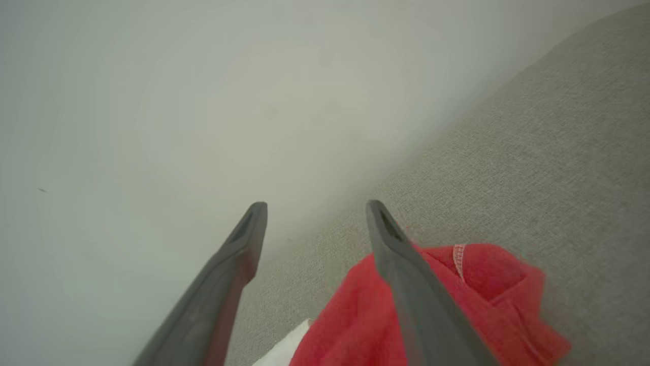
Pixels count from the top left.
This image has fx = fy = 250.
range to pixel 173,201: 0.376m
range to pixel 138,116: 0.311m
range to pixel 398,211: 0.246m
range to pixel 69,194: 0.344m
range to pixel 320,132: 0.360m
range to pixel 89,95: 0.289m
